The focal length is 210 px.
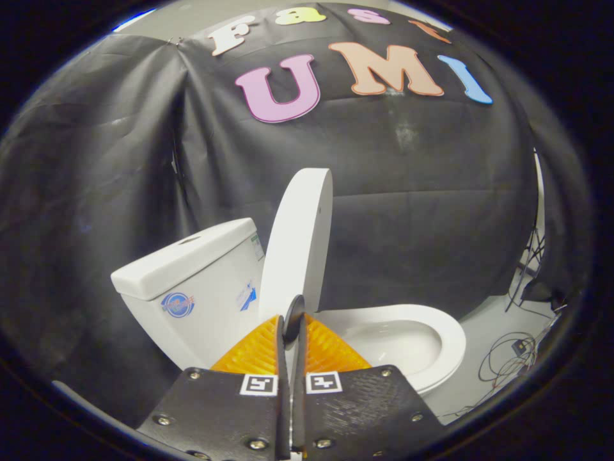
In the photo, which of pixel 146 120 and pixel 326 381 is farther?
pixel 146 120

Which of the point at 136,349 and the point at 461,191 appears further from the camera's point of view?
the point at 461,191

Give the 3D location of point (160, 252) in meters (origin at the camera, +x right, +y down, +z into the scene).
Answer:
(-0.255, 0.042, 0.302)

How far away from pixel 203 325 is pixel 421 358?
0.463 meters

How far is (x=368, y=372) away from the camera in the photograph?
0.065 metres

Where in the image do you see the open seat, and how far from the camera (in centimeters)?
[420, 339], 38.0 centimeters

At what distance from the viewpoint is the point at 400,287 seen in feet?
2.307

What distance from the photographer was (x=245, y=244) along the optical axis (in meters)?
0.437

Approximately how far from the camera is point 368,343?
1.483 feet

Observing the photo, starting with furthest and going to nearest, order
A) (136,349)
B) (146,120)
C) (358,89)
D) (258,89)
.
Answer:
(258,89)
(358,89)
(146,120)
(136,349)

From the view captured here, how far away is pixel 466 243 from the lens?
602 millimetres

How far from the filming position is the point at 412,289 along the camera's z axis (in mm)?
692

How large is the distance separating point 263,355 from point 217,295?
260 mm

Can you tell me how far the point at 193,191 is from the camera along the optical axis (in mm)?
659

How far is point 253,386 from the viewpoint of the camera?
0.184ft

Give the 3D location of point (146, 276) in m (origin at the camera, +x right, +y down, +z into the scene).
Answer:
(-0.192, 0.062, 0.192)

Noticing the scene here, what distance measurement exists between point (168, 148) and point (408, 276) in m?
1.027

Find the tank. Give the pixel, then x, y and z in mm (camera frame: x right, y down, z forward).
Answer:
[196, 282], at (-162, 86, 270)

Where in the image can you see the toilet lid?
[299,246]

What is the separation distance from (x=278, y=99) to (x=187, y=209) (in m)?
0.578
